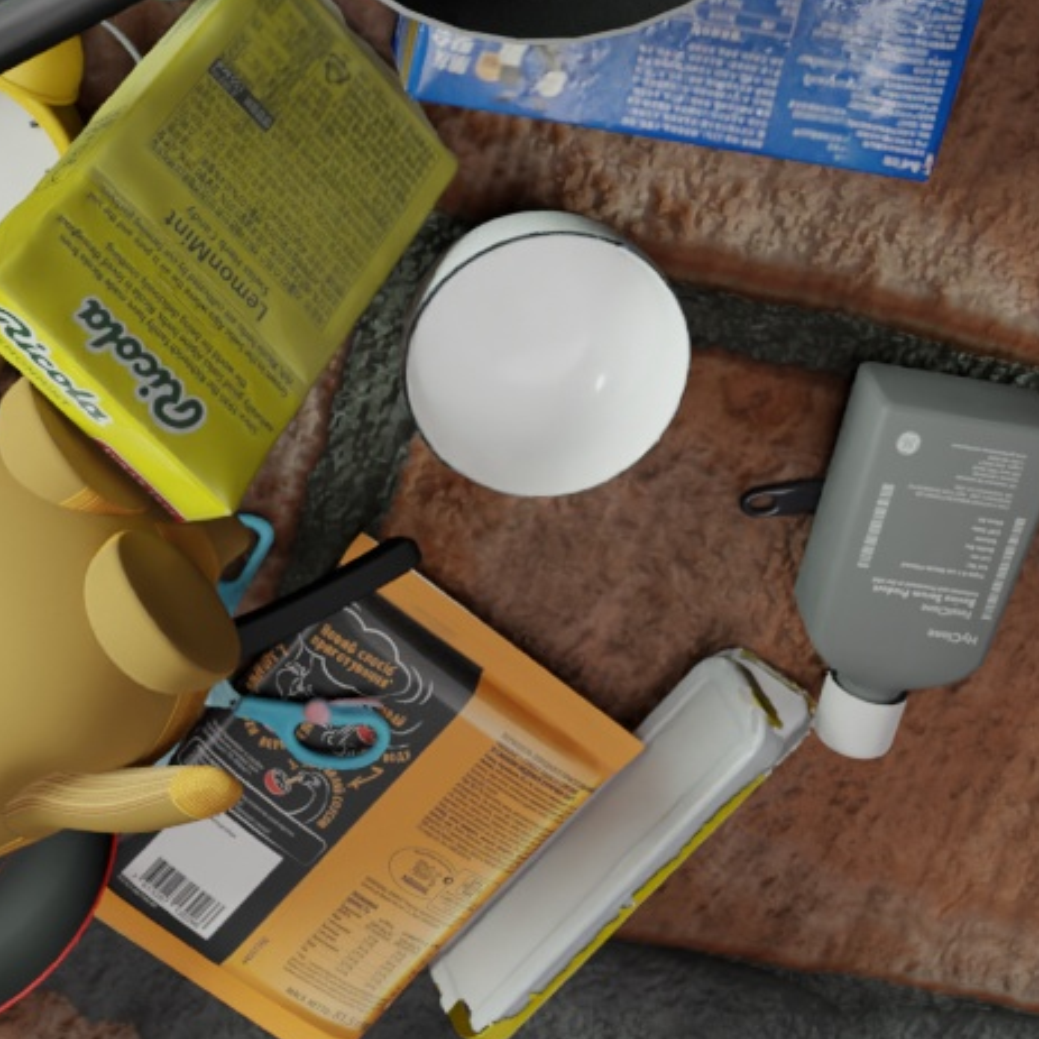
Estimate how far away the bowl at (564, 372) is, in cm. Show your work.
Edge pixels: (546, 210), (546, 498)
Real size: about 11.4 cm
Apparent size = 498 - 210 = 288 px
Focal length: about 2060 px
Depth = focal length * real size / apparent size = 2060 * 11.4 / 288 = 81.5 cm
